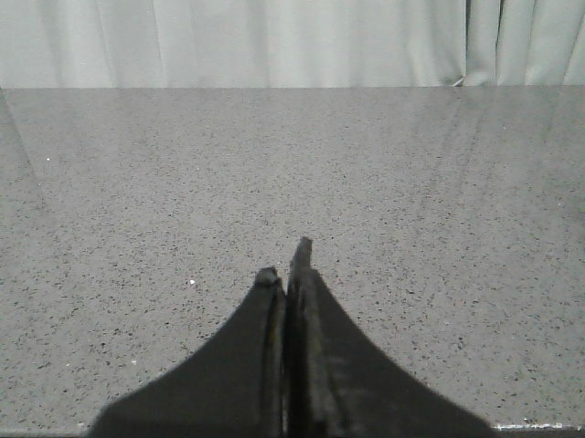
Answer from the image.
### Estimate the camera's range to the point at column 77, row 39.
About 76.3 cm

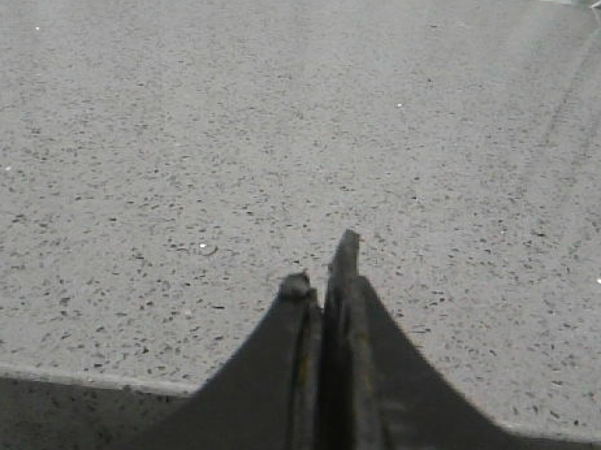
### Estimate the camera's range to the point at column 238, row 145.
About 32.6 cm

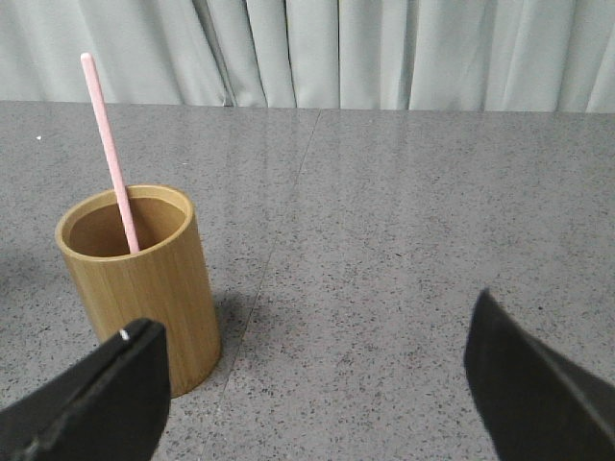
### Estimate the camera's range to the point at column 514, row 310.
About 39.2 cm

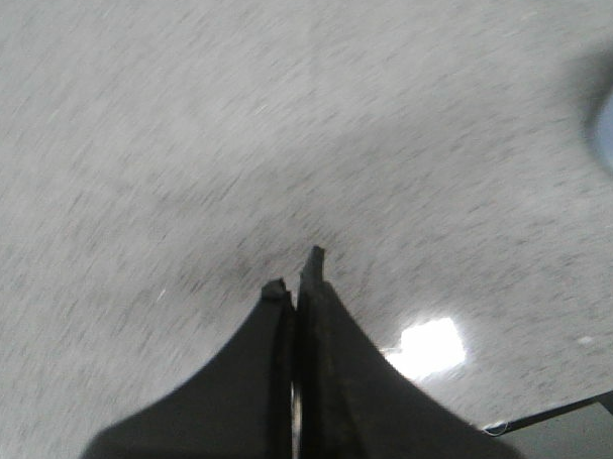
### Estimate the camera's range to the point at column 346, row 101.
About 31.9 cm

